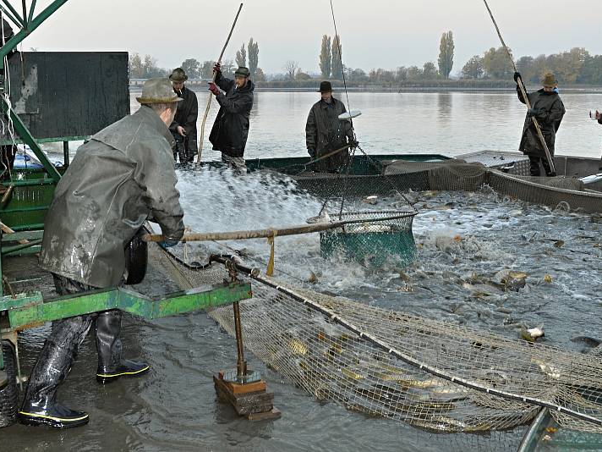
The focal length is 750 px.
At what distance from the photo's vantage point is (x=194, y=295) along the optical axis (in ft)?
14.2

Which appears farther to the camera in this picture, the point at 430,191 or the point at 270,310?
the point at 430,191

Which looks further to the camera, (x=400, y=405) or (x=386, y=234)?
(x=386, y=234)

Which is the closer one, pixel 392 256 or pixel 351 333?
pixel 351 333

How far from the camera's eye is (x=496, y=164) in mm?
14829

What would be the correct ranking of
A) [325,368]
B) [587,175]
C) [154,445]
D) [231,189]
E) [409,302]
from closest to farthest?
[154,445]
[325,368]
[409,302]
[231,189]
[587,175]

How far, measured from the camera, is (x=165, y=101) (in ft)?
14.9

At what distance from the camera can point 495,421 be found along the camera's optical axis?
4.24 m

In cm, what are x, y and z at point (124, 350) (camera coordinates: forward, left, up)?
(551, 129, -92)

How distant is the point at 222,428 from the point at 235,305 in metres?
0.73

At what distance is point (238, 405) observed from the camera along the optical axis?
4416 millimetres

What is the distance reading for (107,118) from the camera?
8.19 metres

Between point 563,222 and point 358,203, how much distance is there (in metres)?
3.32

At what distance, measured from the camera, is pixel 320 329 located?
4933mm

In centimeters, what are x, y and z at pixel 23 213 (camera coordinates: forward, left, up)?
(788, 292, 13)

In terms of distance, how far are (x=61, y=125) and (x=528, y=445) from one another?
6046 millimetres

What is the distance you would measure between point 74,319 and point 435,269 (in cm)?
480

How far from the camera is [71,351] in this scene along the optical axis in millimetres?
4360

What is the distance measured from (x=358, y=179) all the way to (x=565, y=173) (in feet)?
15.2

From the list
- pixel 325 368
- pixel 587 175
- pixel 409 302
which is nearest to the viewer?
pixel 325 368

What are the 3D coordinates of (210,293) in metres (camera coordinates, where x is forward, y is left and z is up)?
(4.39, 0.53, -0.39)

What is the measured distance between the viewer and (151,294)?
6.97 m

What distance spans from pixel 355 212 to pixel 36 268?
10.9 ft
